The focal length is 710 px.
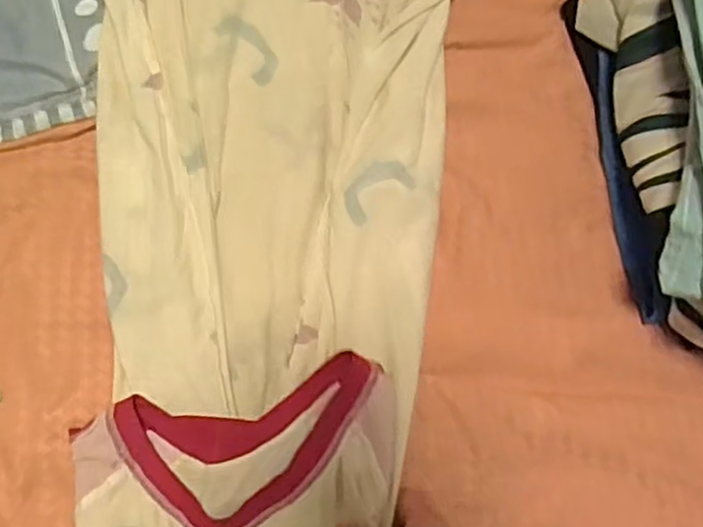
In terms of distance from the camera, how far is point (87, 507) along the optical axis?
493 mm

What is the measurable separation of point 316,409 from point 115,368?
0.15 meters

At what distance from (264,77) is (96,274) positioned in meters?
0.20

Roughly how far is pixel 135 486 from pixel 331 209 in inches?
9.77

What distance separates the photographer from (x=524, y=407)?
0.58 m

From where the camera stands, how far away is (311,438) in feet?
1.70

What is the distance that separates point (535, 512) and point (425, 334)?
6.31 inches

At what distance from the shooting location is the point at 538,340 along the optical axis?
1.939ft

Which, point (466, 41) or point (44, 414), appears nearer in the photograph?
point (44, 414)

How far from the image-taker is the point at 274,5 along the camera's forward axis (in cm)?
56.2

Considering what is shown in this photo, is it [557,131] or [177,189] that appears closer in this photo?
[177,189]

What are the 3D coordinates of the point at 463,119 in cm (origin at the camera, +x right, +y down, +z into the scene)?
(8.9, -11.7, 58.1)

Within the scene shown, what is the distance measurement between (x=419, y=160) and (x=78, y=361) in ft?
0.99

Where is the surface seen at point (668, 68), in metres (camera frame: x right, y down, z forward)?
(0.230, -0.145, 0.544)

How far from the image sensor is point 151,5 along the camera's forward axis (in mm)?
524

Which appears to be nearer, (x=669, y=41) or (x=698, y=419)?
(x=669, y=41)

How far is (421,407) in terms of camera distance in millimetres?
561

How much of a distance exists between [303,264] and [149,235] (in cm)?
12.0

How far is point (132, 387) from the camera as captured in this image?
0.51 meters

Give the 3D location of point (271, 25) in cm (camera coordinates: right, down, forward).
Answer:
(-6.5, -19.3, 55.8)

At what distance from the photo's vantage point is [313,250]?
1.801ft
